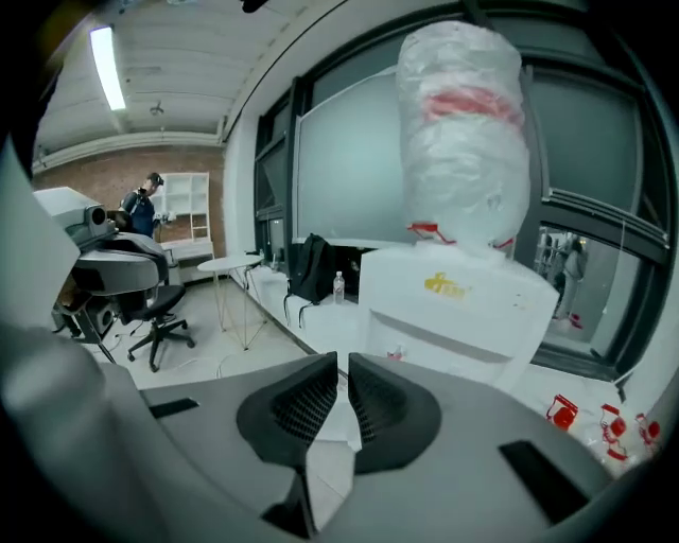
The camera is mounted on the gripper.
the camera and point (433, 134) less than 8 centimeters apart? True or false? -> false
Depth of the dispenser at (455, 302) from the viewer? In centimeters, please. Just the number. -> 20.7
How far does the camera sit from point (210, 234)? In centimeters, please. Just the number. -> 265.4
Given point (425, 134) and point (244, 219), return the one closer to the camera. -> point (425, 134)
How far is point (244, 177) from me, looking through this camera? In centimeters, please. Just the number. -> 201.0
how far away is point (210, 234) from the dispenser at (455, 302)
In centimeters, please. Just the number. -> 381.4
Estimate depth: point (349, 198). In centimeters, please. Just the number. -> 115.0
